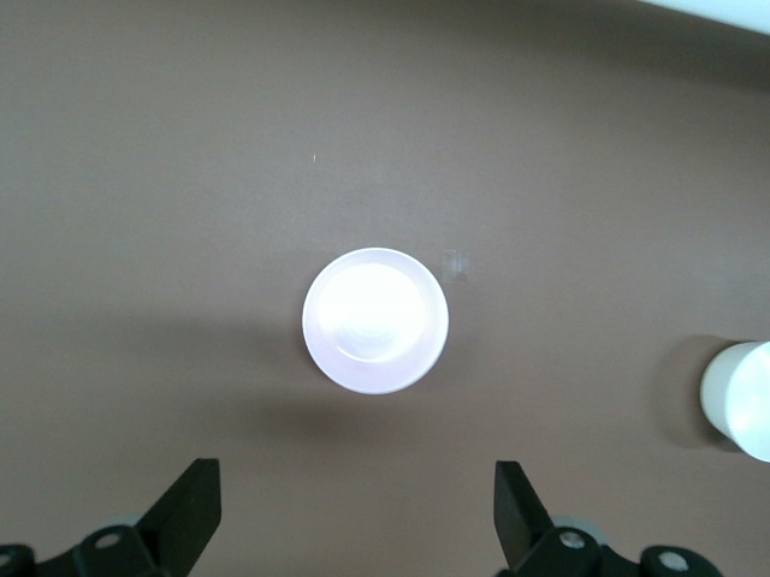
In camera terms, does the TCP go up or down to point at the white bowl at (375, 315)? Answer in JSON.
=> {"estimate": "up"}
How far forward, along the gripper's axis, is the white bowl at (375, 315) from the tips of the jaws? [mm] Roughly is fine. Answer in JSON.
=> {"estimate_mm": 262}
